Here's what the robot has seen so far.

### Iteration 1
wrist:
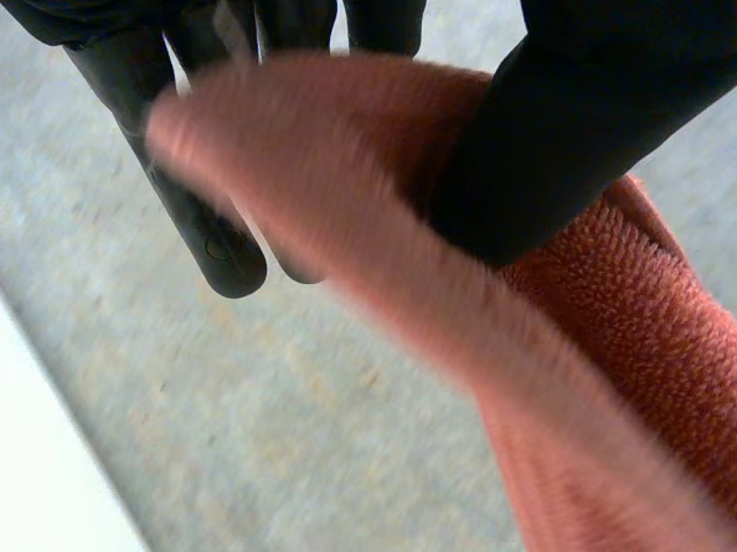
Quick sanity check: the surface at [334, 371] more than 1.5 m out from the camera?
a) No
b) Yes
a

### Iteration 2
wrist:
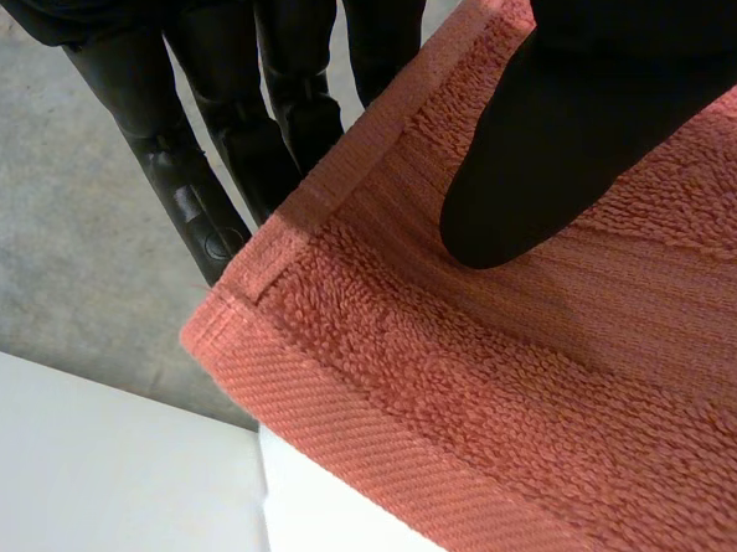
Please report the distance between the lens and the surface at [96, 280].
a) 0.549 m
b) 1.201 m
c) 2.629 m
a

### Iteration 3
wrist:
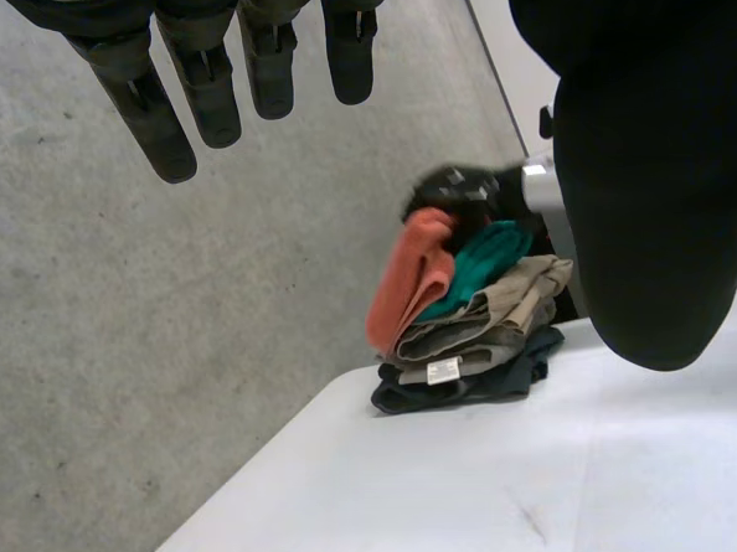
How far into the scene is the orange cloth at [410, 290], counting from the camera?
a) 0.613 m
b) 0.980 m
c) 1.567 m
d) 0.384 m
a
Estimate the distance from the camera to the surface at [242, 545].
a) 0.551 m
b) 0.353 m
a
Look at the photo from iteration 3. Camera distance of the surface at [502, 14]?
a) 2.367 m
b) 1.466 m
a
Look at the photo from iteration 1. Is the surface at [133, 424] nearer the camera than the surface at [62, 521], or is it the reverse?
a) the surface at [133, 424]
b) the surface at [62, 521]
b
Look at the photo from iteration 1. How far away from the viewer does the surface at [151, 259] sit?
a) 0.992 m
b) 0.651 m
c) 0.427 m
b
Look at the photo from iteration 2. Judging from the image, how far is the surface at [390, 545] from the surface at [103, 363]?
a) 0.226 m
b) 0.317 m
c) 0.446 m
c
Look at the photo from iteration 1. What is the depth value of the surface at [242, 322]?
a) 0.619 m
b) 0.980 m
a
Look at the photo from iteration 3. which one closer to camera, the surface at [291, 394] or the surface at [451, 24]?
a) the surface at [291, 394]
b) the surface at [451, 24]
a
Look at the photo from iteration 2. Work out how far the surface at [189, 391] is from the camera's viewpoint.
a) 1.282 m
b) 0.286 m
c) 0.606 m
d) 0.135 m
c
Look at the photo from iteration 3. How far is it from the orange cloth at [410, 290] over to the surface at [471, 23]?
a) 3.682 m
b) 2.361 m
b
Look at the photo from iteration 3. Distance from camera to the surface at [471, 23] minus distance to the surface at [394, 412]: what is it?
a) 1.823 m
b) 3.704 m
a
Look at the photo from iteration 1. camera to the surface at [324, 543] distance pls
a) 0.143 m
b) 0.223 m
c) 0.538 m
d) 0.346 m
c
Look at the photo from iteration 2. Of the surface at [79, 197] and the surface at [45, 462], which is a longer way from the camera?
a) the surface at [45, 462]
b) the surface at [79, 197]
b
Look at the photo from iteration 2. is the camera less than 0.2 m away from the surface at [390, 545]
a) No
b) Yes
a
